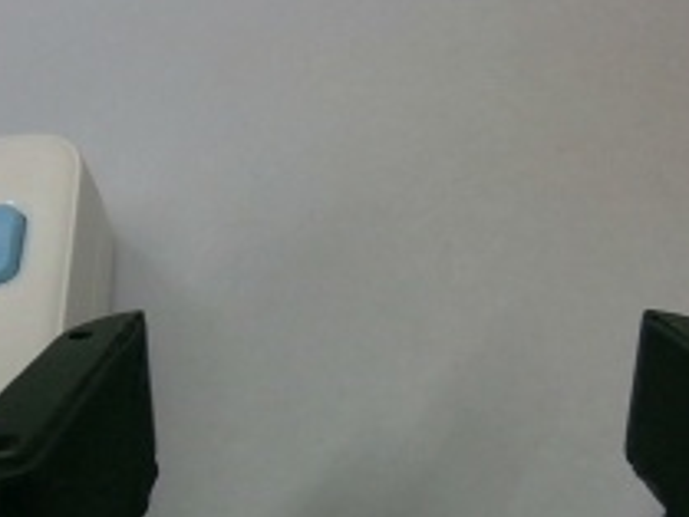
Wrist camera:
Query: Give me the range from the camera to the spot at pixel <11, 130>. Use centimeters. No need to be exact. Digits only.
Result: 20
Query: Figure out whether the spot at pixel <107, 4> or the spot at pixel <192, 406> is nearer the camera.
Result: spot at pixel <192, 406>
Query: Using depth, how far is the spot at pixel <182, 41> from the spot at pixel <107, 4>? Use centimeters. No need to be exact. Digits only.
Result: 3
Query: Depth ordering question: the spot at pixel <74, 367> in front of the spot at pixel <126, 24> relative to the camera? (yes/no)
Result: Yes
Query: Find the distance between the spot at pixel <182, 41> and the camera. Use centimeters. No need to be exact. Digits only.
Result: 23
